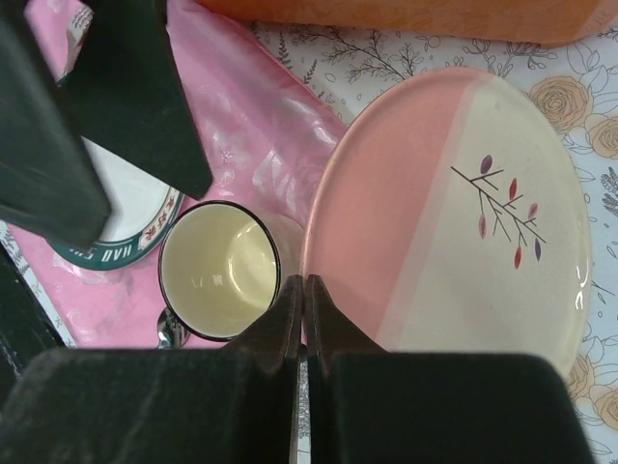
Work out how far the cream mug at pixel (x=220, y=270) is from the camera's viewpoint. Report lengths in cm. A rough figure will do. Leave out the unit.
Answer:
31
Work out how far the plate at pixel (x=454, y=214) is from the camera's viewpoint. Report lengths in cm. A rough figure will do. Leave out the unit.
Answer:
17
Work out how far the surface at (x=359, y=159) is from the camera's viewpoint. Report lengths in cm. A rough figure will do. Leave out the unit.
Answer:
15
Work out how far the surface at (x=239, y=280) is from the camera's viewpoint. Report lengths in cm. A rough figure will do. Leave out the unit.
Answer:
32
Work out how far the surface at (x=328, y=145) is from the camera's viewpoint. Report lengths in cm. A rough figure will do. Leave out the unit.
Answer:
27
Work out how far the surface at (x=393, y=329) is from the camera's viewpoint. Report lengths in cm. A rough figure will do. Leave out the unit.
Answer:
17
